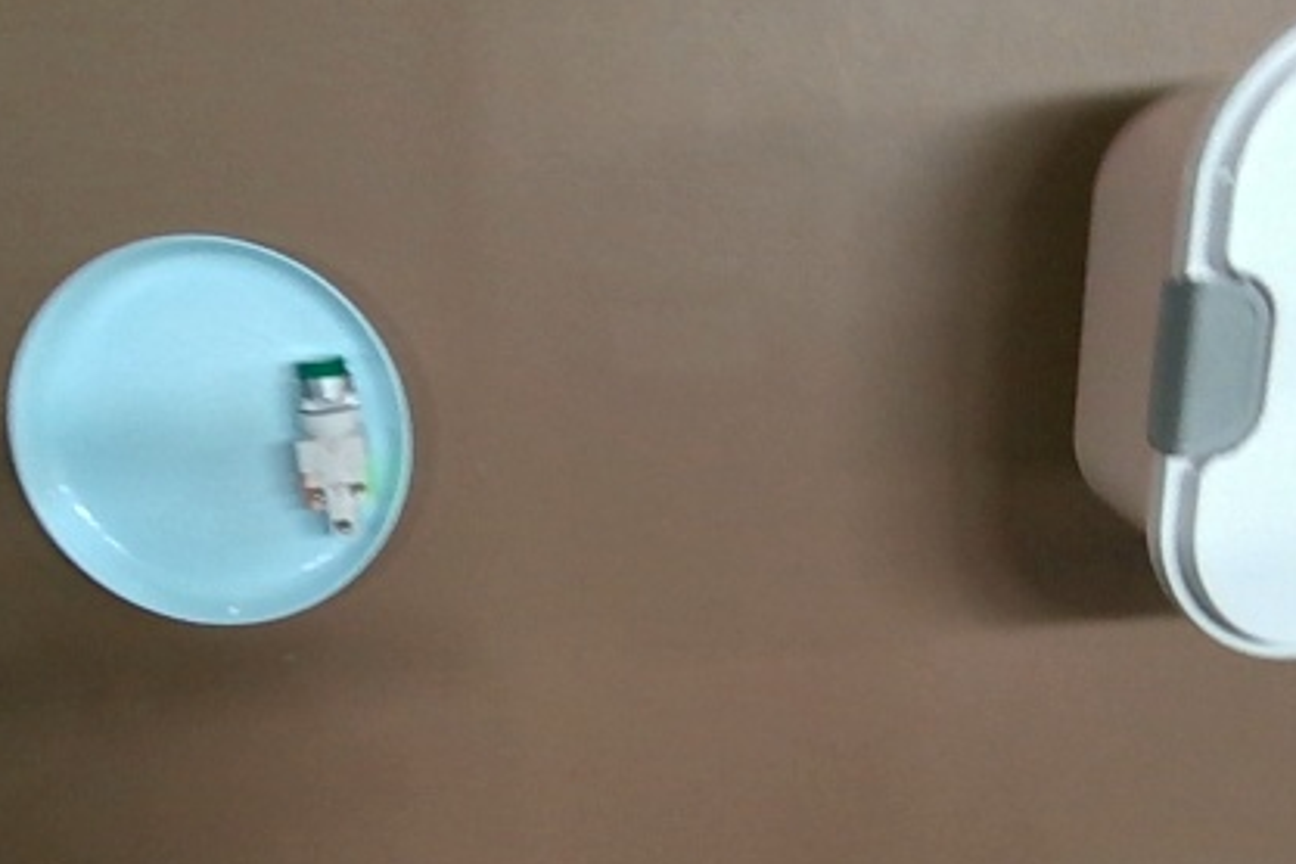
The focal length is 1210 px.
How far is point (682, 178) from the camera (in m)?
0.547
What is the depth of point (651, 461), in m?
0.590
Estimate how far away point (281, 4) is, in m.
0.516
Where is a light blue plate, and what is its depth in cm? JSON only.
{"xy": [153, 368], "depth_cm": 56.2}
